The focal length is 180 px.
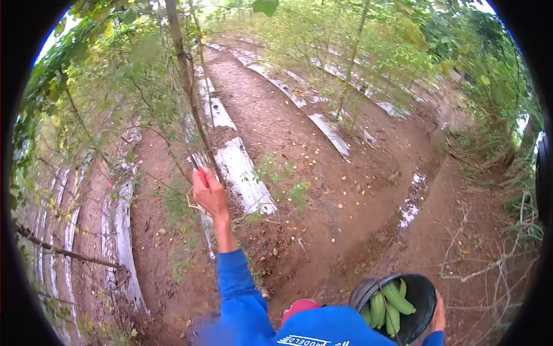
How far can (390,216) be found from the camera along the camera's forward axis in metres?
1.499

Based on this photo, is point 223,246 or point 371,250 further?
point 371,250

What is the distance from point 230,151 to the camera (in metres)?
1.755

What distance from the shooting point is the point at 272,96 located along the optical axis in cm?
256.6

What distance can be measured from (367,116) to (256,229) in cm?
223.8

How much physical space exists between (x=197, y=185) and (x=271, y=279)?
1.003 meters

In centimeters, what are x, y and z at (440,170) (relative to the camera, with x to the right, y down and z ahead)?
(256.7, -15.9, 194.1)

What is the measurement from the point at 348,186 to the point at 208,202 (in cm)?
143.6

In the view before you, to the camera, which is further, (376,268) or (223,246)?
(376,268)

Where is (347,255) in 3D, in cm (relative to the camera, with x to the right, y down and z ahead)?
(56.0, 62.1, 131.5)

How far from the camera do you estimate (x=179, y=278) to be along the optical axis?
1133mm

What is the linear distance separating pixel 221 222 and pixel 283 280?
980 millimetres

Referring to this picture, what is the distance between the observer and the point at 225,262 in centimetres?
38.9

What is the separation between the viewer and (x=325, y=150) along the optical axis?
1862mm

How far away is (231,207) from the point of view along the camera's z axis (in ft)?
4.561

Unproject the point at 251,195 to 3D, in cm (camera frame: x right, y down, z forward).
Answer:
(-24.1, 12.3, 147.7)

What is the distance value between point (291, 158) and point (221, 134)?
844mm

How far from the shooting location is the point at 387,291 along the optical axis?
466 mm

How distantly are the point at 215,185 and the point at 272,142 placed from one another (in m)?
1.679

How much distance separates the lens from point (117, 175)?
1593 millimetres
